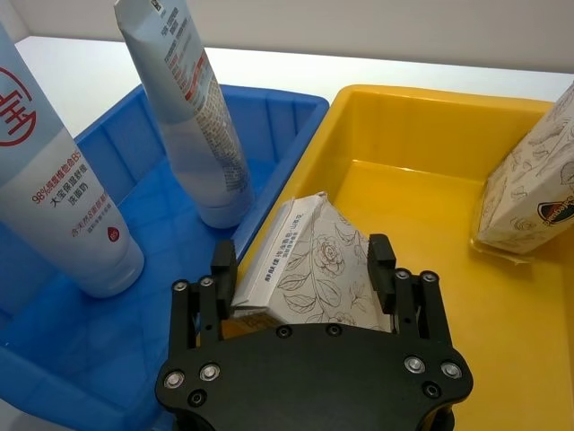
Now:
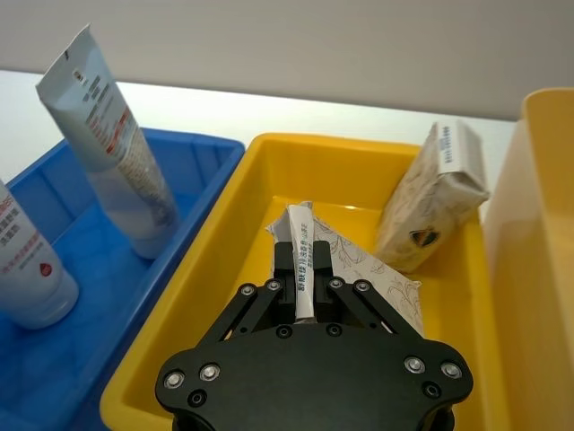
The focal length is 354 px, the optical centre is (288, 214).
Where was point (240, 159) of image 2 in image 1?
[325, 115]
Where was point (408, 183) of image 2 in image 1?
[534, 146]
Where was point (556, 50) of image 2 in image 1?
out of view
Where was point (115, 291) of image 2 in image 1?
[182, 261]
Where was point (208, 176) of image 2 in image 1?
[281, 138]
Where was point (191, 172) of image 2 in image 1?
[262, 134]
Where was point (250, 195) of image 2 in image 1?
[334, 159]
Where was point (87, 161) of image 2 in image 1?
[162, 109]
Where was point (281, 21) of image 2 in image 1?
out of view
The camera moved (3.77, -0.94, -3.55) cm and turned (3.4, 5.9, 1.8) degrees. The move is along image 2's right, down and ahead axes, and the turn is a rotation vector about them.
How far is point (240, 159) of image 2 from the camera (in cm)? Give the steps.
Same point in image 1: (325, 115)
Lens distortion: small
Corrected for the turn = (325, 115) rotated by (-3.4, -5.9, -1.8) degrees = (285, 137)
Parallax in x = 285 - 240 = 45 px
Pixels from centre = 285 - 288 = -3 px
Depth = (focal length · move right - pixels from centre · move ahead) / parallax = (354 · 3.77 - (-3) · (-3.55)) / 45 = (1334.58 - 10.65) / 45 = 1323.93 / 45 = 29.4 cm
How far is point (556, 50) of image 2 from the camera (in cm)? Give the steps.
Same point in image 1: out of view, so can't triangulate
Estimated depth ≈ 37.0 cm
